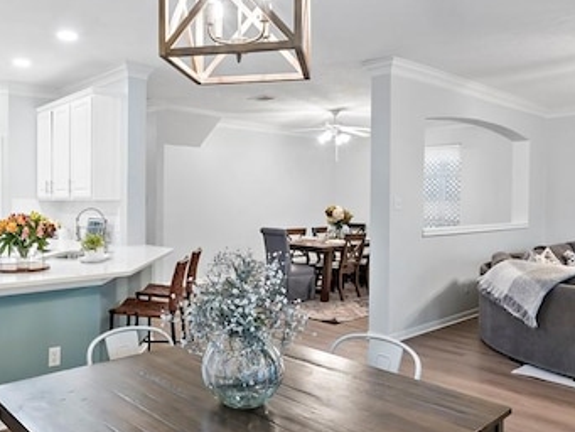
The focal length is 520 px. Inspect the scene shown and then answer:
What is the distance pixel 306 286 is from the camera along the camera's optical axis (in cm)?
666

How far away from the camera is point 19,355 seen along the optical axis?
116 inches

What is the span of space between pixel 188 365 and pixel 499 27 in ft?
10.7

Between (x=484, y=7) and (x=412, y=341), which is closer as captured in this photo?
(x=484, y=7)

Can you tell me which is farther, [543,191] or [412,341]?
[543,191]

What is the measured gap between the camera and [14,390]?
5.20 feet

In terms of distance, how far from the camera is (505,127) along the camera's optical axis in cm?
643

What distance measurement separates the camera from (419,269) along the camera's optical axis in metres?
5.15

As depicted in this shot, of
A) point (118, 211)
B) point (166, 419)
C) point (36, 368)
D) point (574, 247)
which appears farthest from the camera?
point (574, 247)

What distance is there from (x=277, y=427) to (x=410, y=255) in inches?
147

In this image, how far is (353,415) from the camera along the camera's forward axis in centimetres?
154

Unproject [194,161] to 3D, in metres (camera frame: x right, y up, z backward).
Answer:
(-1.39, 0.81, -7.57)

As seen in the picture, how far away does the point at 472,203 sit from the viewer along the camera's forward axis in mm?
8302

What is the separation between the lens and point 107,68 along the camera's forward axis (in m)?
4.71

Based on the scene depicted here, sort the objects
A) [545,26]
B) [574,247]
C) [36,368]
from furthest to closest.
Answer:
[574,247] → [545,26] → [36,368]

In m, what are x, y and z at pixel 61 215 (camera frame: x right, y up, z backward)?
(-2.59, 0.01, -5.69)

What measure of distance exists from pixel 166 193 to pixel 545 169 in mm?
5171

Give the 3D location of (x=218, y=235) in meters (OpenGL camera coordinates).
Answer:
(-1.09, -0.30, -7.97)

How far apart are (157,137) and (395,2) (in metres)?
4.45

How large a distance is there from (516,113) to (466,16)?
11.5 feet

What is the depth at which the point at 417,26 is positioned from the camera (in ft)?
12.3

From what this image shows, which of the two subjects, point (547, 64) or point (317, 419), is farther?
point (547, 64)

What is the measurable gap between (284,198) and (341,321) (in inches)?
147
